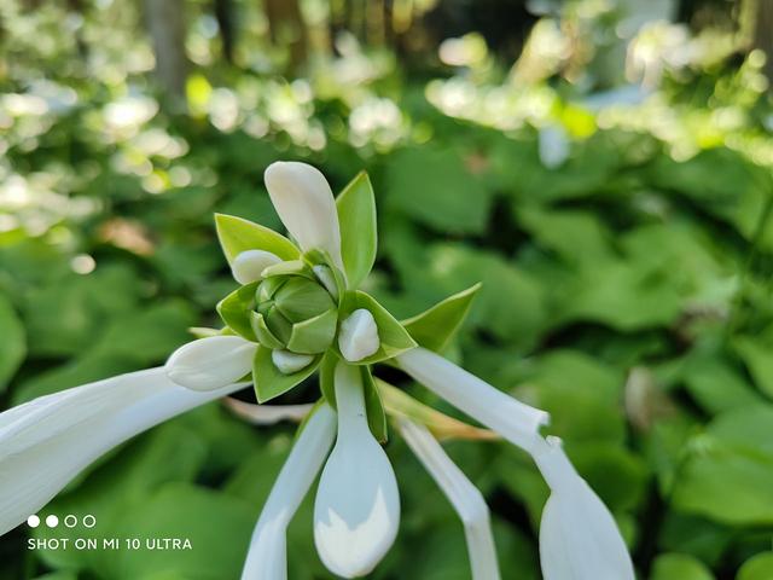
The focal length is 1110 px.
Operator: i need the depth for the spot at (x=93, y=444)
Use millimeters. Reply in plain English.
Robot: The spot at (x=93, y=444) sits about 283 mm away.
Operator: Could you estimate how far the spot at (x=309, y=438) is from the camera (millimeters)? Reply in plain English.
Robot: The spot at (x=309, y=438) sits about 292 mm away.
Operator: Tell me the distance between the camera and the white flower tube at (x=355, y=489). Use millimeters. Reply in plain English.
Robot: It's about 262 mm away.
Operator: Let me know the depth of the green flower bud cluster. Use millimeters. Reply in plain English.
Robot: Close to 281 mm.
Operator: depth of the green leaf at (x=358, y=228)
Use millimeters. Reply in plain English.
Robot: About 305 mm.
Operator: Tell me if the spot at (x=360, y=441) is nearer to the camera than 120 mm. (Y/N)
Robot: N
